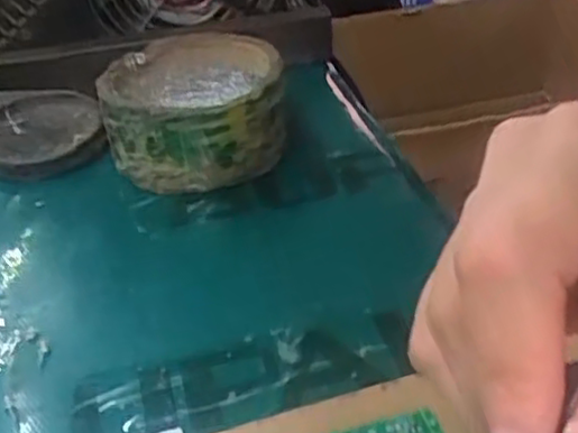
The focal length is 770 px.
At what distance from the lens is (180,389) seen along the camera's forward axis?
10.40 inches

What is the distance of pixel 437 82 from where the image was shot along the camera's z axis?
1.060m

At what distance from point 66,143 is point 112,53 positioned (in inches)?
2.62

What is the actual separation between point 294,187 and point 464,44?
0.745m

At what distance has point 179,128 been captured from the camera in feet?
1.111

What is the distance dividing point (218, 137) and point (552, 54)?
3.028ft

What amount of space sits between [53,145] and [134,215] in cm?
7.0

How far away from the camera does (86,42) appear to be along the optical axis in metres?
0.422

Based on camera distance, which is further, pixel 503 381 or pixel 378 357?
pixel 378 357

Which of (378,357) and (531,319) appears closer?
(531,319)

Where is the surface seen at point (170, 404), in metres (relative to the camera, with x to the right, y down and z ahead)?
(-0.040, 0.064, 0.260)

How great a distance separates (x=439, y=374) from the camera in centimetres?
17.7

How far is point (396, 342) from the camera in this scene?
0.914ft

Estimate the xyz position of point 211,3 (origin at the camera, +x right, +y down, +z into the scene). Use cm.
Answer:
(-4.5, -12.4, 44.5)

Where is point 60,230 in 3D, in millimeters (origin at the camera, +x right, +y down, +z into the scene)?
(-102, 6, 337)

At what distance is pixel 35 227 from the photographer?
1.117 ft

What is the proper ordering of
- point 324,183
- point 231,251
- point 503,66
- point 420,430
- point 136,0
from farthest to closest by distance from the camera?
1. point 503,66
2. point 136,0
3. point 324,183
4. point 231,251
5. point 420,430

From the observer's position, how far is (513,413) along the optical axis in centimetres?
14.4

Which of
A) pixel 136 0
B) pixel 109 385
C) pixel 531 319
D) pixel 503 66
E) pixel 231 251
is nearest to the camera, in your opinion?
pixel 531 319

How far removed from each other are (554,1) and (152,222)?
92.0 cm

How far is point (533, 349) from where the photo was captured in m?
0.141

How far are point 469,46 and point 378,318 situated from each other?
0.830m

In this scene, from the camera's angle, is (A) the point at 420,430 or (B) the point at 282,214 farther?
(B) the point at 282,214
